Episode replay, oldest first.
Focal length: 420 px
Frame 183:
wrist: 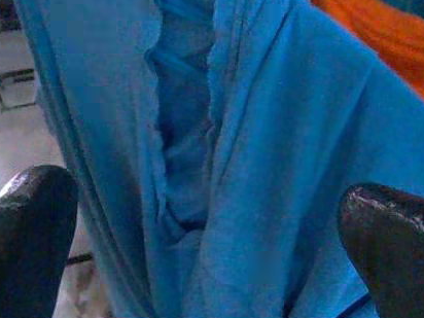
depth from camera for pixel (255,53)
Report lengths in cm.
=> 20.5 centimeters
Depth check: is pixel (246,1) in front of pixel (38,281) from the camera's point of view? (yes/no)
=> no
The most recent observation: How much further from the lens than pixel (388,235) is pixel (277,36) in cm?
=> 12.0 centimeters
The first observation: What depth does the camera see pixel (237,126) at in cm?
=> 21.3 centimeters
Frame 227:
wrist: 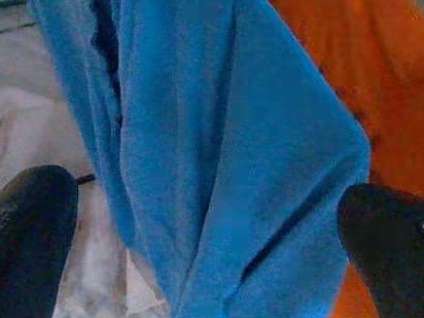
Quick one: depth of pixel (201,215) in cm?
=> 25.0 centimeters
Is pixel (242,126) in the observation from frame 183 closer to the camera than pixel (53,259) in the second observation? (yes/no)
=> no
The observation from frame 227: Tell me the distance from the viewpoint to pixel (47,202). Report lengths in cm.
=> 7.9 centimeters
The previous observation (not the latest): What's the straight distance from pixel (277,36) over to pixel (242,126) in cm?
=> 4.6 centimeters
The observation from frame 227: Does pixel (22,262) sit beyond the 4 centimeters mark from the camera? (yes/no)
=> yes
